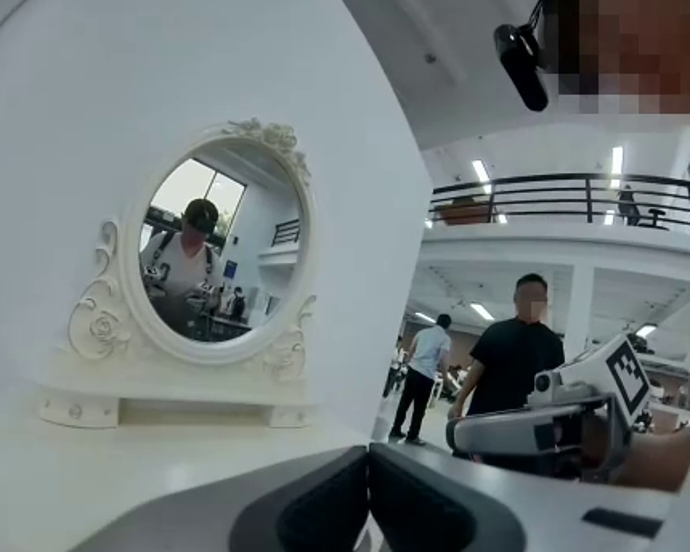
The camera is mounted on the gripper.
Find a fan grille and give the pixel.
This image doesn't seem to have a fan grille in it.
Do you have the railed balcony in sight? Answer yes or no.
Yes.
From where this photo was taken, how far away is the surface at x=551, y=430?
111 mm.
